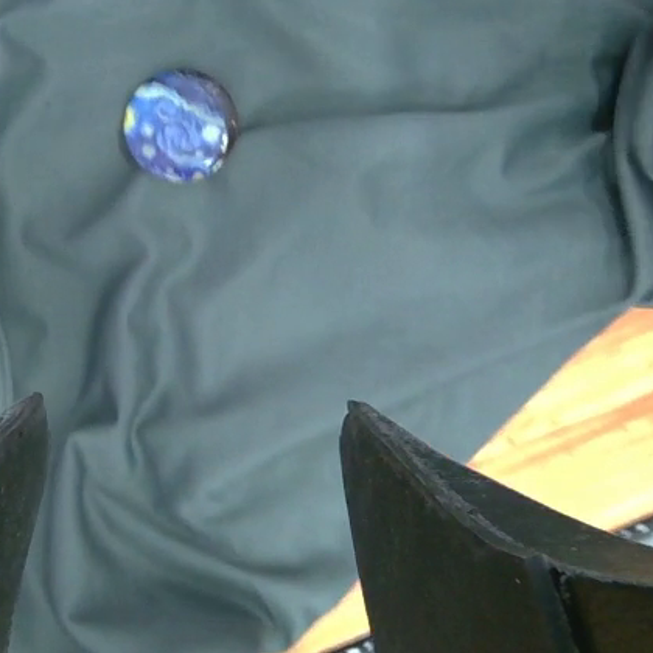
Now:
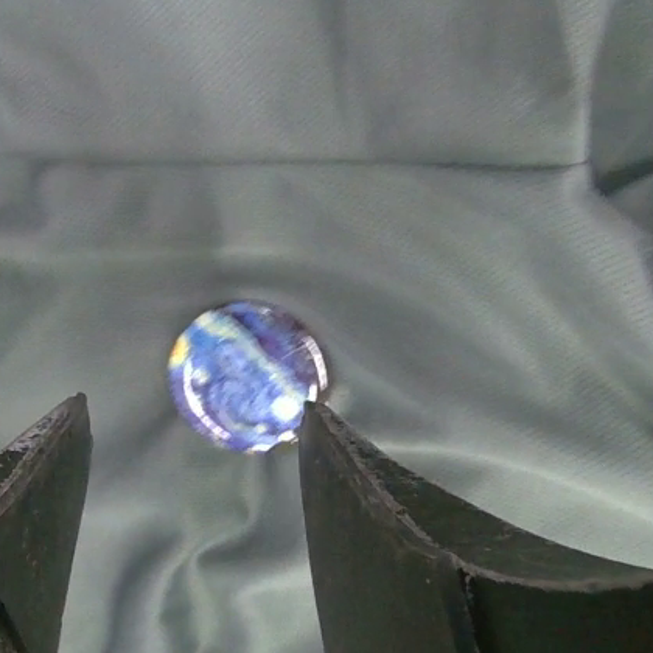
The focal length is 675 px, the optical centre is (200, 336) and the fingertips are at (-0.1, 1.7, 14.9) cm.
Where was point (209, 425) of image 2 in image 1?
[161, 164]
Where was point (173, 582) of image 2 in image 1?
[140, 299]
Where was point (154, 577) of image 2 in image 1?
[126, 296]
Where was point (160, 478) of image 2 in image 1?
[129, 217]
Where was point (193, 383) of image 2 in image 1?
[143, 137]
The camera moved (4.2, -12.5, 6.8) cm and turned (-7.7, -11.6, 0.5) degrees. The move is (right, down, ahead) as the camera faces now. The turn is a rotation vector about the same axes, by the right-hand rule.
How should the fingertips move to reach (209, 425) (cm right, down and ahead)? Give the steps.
Match in image 1: (161, 164)
Lens distortion: small
With the camera's turn undone = (161, 164) rotated by (7.7, 11.6, -0.5) degrees = (298, 61)
Disparity in y = 61 − 425 = -364 px
Pixels from centre = 61 − 336 = -275 px
Depth = (focal length × move down − pixels from centre × move ahead) ÷ disparity = (675 × (-12.5) − (-275) × 6.8) ÷ (-364) = (-8437.5 − (-1870)) ÷ (-364) = -6567.5 ÷ (-364) = 18.0 cm
Right of the camera = (x − centre x) × depth ÷ focal length = (209 − 200) × 18.0 ÷ 675 = 0.2 cm
Down from the camera = (y − centre y) × depth ÷ focal length = (425 − 336) × 18.0 ÷ 675 = 2.4 cm
Offset = (right, down, depth) − fingertips = (0.2, 2.4, 18.0) − (-0.1, 1.7, 14.9) = (0.3, 0.7, 3.1) cm
Would the fingertips close on that exact spot? no
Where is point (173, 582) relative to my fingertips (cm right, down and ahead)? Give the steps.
Match in image 1: (140, 299)
Lens distortion: small
With the camera's turn undone = (140, 299) rotated by (7.7, 11.6, -0.5) degrees = (277, 206)
Disparity in y = 206 − 582 = -376 px
Pixels from centre = 206 − 336 = -130 px
Depth = (focal length × move down − pixels from centre × move ahead) ÷ disparity = (675 × (-12.5) − (-130) × 6.8) ÷ (-376) = (-8437.5 − (-884)) ÷ (-376) = -7553.5 ÷ (-376) = 20.1 cm
Right of the camera = (x − centre x) × depth ÷ focal length = (173 − 200) × 20.1 ÷ 675 = -0.8 cm
Down from the camera = (y − centre y) × depth ÷ focal length = (582 − 336) × 20.1 ÷ 675 = 7.3 cm
Offset = (right, down, depth) − fingertips = (-0.8, 7.3, 20.1) − (-0.1, 1.7, 14.9) = (-0.7, 5.6, 5.2) cm
Would the fingertips close on that exact spot? no
